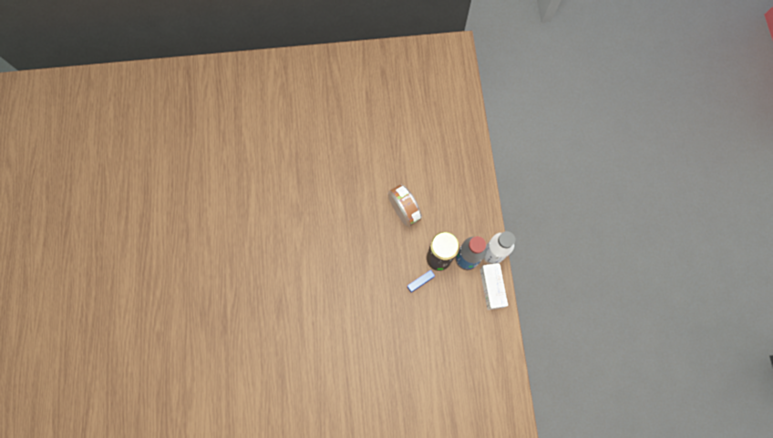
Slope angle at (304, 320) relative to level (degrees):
0 deg
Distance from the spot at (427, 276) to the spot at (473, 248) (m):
0.139 meters
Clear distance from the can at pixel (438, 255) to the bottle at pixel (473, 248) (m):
0.008 meters
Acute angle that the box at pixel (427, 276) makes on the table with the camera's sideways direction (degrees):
34 deg
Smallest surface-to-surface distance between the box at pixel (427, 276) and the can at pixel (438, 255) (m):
0.008 meters
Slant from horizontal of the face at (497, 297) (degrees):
0 deg
